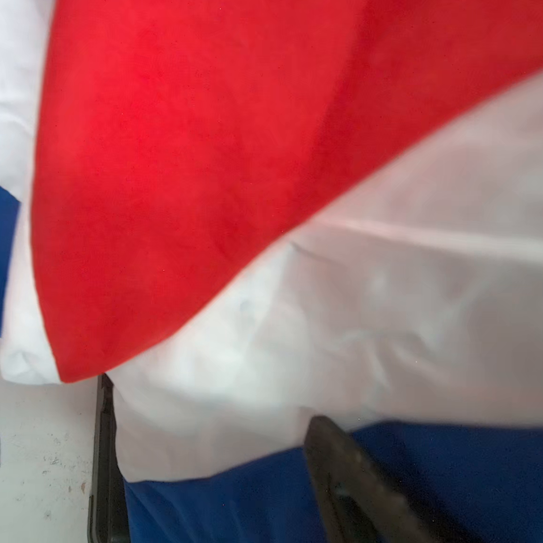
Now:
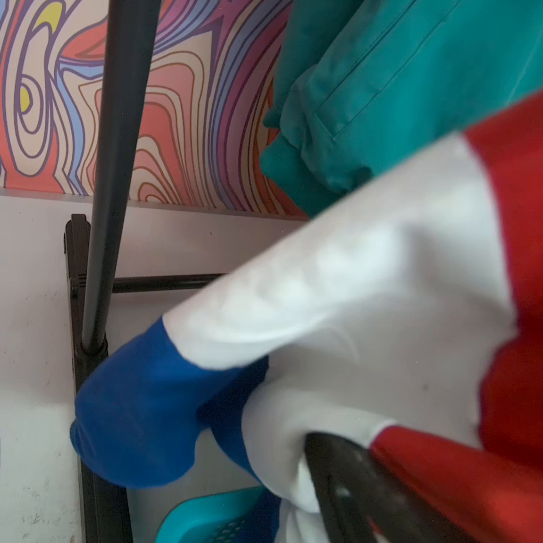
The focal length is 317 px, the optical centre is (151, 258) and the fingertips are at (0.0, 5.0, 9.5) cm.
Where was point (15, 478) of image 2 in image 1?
[40, 425]
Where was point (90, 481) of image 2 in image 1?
[106, 438]
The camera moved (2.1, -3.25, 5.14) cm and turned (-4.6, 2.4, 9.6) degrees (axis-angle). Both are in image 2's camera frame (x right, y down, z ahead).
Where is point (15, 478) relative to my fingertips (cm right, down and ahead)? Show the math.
Match in image 1: (40, 425)
Lens distortion: small
Without the rotation = (40, 425) rotated by (4.6, -2.4, -9.6) degrees = (56, 412)
Disparity in y = 412 - 478 = -66 px
Pixels from centre = 412 - 258 = 154 px
Depth = (focal length * move down - pixels from centre * move ahead) / disparity = (317 * (-3.25) - 154 * 5.14) / (-66) = (-1030.25 - 791.56) / (-66) = -1821.81 / (-66) = 27.6 cm
Right of the camera ≈ -11.9 cm
Down from the camera ≈ 18.0 cm
Offset = (right, down, depth) - fingertips = (-11.9, 18.0, 27.6) - (0.0, 5.0, 9.5) = (-11.9, 13.0, 18.1) cm
Between the fingers? no
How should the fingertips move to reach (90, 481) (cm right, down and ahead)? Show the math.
Match in image 1: (106, 438)
Lens distortion: small
Without the rotation = (106, 438) rotated by (4.6, -2.4, -9.6) degrees = (122, 412)
Disparity in y = 412 - 481 = -69 px
Pixels from centre = 412 - 258 = 154 px
Depth = (focal length * move down - pixels from centre * move ahead) / disparity = (317 * (-3.25) - 154 * 5.14) / (-69) = (-1030.25 - 791.56) / (-69) = -1821.81 / (-69) = 26.4 cm
Right of the camera ≈ -5.1 cm
Down from the camera ≈ 17.5 cm
Offset = (right, down, depth) - fingertips = (-5.1, 17.5, 26.4) - (0.0, 5.0, 9.5) = (-5.1, 12.5, 16.9) cm
Between the fingers? no
